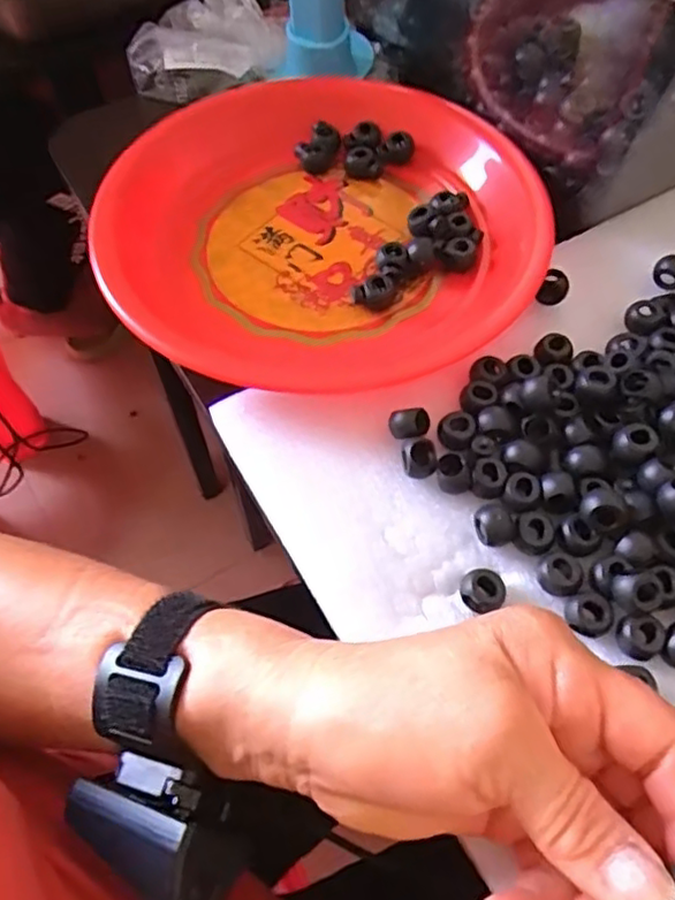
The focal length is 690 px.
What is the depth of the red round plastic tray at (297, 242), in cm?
35.8
